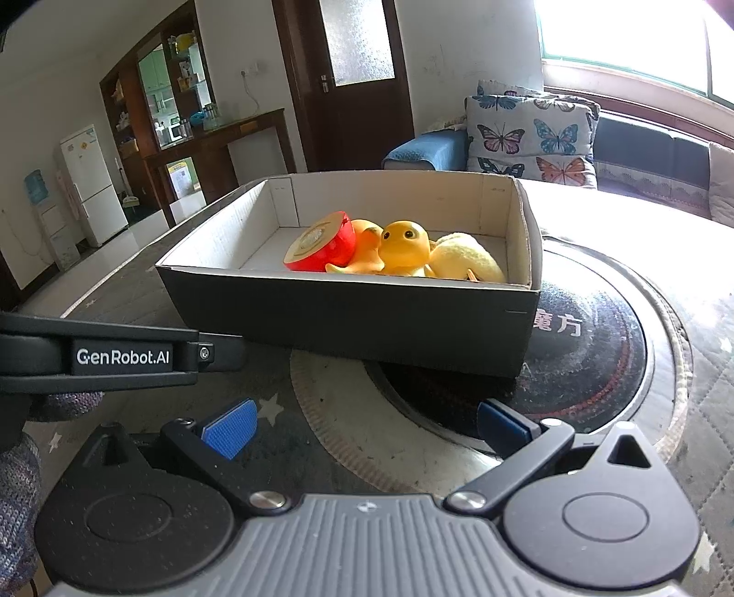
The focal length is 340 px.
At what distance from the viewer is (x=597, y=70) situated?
138.1 centimetres

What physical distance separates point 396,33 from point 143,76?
3.058m

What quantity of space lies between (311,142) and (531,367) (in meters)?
2.438

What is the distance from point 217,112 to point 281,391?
2.828 meters

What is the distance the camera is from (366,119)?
205.9 centimetres

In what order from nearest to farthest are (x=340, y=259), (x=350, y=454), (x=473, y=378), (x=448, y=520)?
1. (x=448, y=520)
2. (x=350, y=454)
3. (x=473, y=378)
4. (x=340, y=259)

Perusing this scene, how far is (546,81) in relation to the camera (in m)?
1.587

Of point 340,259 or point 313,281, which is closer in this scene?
point 313,281

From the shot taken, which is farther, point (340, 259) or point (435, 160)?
point (435, 160)

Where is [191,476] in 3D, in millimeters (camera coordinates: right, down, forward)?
(-42, 38, 67)

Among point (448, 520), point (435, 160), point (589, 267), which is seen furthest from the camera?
point (435, 160)

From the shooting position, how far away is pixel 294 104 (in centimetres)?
204.1

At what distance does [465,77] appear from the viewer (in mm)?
1470

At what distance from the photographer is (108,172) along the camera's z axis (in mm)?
2806

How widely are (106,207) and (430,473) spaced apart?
4.308 metres

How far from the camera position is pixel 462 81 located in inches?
58.67

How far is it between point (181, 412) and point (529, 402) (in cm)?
24.4

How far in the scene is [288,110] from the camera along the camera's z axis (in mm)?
2081

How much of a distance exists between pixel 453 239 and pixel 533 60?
1806mm

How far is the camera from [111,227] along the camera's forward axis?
301.7 cm

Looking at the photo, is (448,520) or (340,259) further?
(340,259)

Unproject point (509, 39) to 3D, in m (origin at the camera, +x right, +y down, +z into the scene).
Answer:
(0.731, -1.442, 1.217)

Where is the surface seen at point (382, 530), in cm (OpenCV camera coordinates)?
(0.2, 3.5, 4.9)
